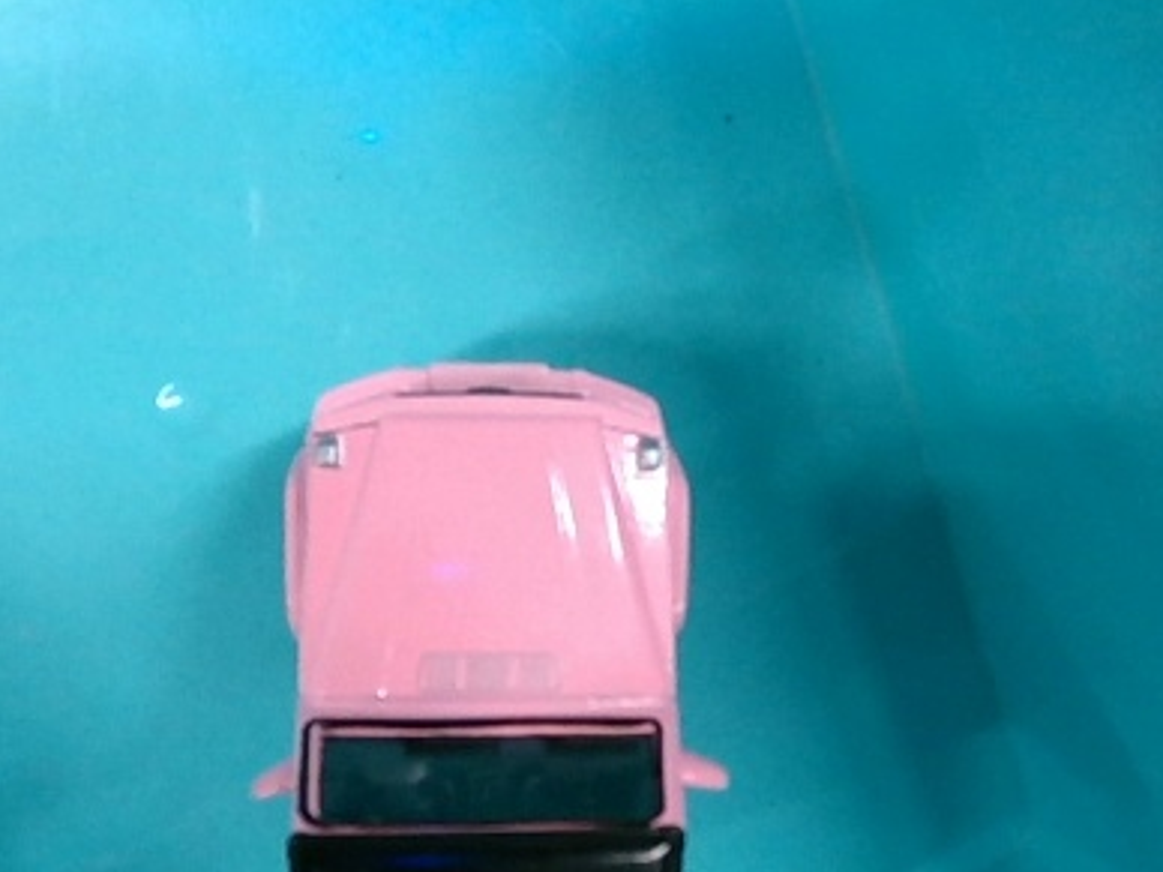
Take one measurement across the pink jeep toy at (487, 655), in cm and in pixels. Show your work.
Physical span ≈ 6.2 cm
Edge pixels: (483, 366), (490, 827)
Apparent span = √((490 − 483)² + (827 − 366)²) = 461 px
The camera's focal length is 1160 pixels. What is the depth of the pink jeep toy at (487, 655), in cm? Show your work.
Distance from the camera = focal length × physical span ÷ apparent span = 1160 × 6.2 ÷ 461 = 15.6 cm
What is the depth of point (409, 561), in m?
0.146
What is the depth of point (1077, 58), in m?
0.121
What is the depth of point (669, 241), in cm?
18.6
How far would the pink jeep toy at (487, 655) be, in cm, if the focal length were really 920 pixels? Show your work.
Distance from the camera = focal length × physical span ÷ apparent span = 920 × 6.2 ÷ 461 = 12.4 cm
